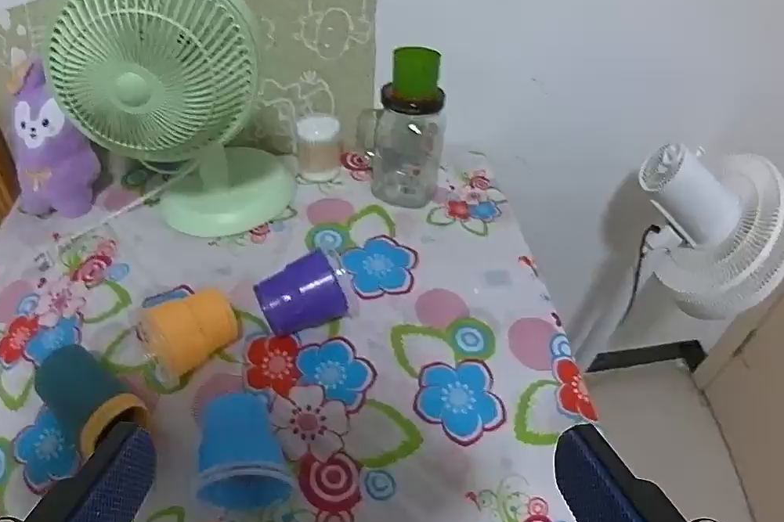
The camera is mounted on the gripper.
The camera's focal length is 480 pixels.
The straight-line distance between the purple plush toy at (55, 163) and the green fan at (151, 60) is 281 mm.
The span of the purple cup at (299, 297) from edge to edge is 75 mm.
